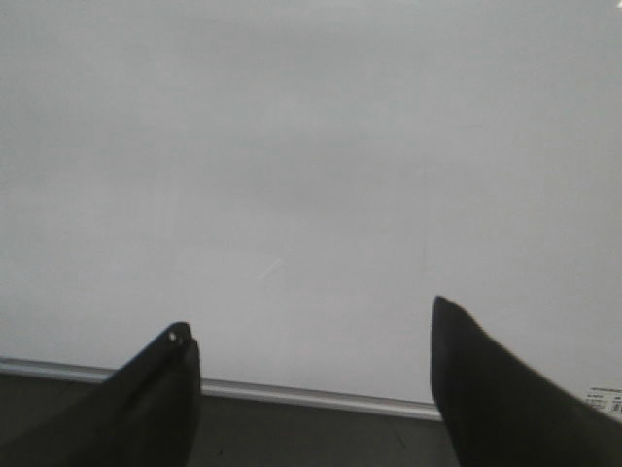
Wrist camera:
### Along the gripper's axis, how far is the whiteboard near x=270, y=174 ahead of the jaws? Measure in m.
0.235 m

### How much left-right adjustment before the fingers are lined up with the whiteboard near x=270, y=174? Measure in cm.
3.2 cm to the left

